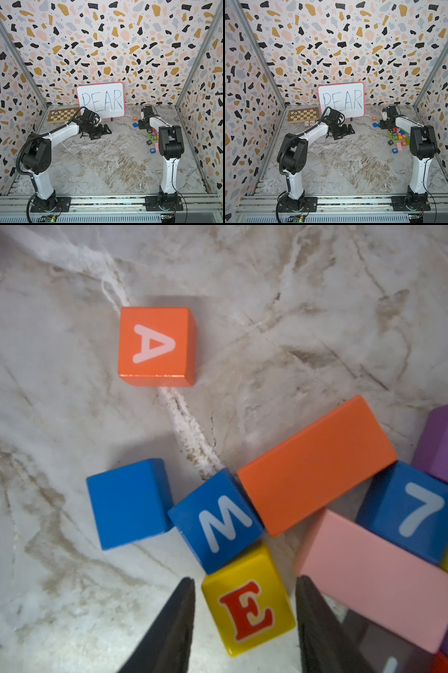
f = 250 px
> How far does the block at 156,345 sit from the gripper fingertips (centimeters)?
10.0
